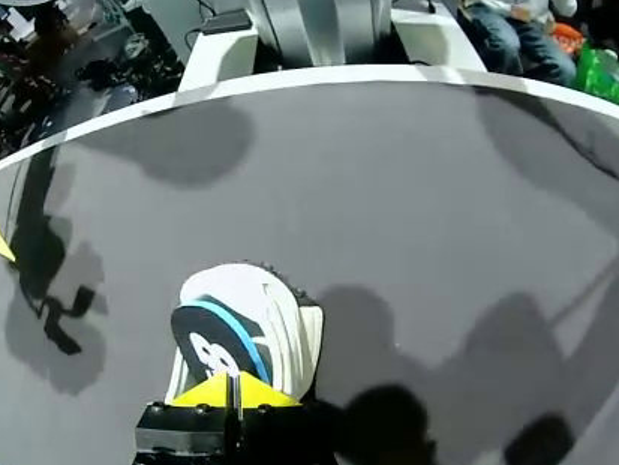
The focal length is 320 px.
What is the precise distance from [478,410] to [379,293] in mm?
142

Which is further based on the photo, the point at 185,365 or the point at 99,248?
the point at 99,248

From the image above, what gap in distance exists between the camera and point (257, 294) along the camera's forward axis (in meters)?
0.169

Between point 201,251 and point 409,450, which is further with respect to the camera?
point 201,251

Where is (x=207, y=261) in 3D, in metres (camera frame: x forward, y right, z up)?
(0.301, -0.100, -0.028)

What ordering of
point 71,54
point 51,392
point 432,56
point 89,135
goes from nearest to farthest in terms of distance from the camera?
point 51,392, point 89,135, point 432,56, point 71,54

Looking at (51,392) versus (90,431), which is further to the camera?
(51,392)

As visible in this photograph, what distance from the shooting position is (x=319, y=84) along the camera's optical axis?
37.5cm

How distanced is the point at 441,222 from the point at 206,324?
0.747ft

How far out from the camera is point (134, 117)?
416mm

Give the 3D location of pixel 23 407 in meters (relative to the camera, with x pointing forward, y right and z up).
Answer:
(0.251, -0.384, -0.242)

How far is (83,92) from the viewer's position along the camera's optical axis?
1774 millimetres

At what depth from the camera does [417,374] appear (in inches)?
9.27

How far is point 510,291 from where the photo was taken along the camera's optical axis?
0.249m

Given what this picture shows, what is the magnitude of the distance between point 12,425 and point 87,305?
10.23 inches

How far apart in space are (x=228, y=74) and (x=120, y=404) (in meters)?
0.782

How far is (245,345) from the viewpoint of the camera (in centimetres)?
15.3

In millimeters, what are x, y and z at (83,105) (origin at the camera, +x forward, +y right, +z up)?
(1688, -1528, 949)

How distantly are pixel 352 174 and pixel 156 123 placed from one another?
288 millimetres

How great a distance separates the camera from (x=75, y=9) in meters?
2.115

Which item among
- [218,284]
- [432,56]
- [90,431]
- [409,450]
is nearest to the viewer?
[218,284]

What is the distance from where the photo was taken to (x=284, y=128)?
0.353m

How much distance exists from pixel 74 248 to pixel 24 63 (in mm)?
2701
